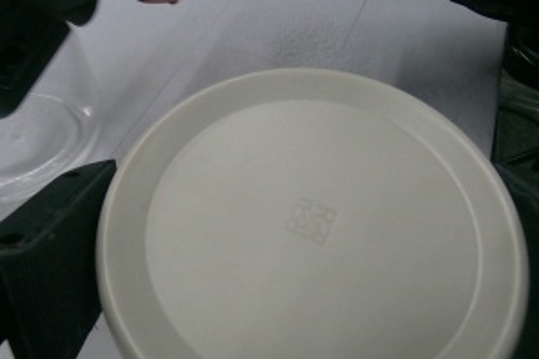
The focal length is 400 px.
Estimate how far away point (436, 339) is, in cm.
6.6
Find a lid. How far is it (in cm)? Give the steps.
Position in the image: (313, 249)
Opposite edges: (98, 252), (525, 252)
Span in pixels = 525 - 98 = 427 px
Real span ≈ 7.7 cm
Depth = focal length * real span / span in pixels = 400 * 7.7 / 427 = 7.2 cm
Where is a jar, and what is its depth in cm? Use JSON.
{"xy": [0, 155], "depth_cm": 21.3}
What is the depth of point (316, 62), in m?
0.265
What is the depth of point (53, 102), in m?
0.233
